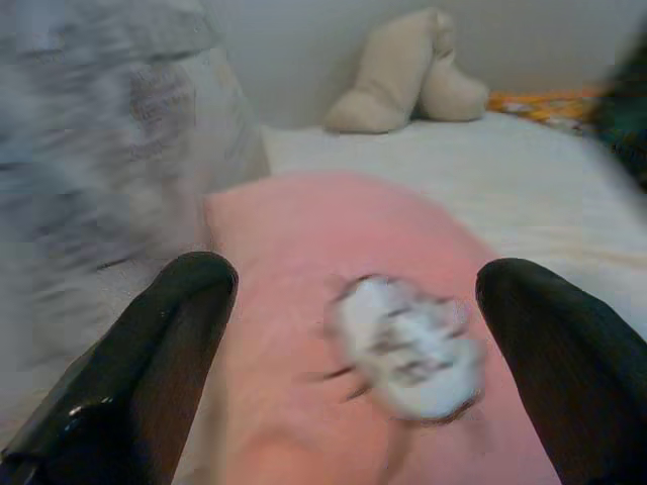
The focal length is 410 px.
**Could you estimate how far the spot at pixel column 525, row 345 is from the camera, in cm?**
about 8.5 cm

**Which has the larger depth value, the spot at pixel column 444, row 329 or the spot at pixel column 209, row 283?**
the spot at pixel column 444, row 329

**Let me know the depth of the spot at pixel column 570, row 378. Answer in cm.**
about 7.0 cm

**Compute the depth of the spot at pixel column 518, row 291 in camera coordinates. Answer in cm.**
about 8.9 cm

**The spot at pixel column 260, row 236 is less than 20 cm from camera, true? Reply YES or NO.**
NO

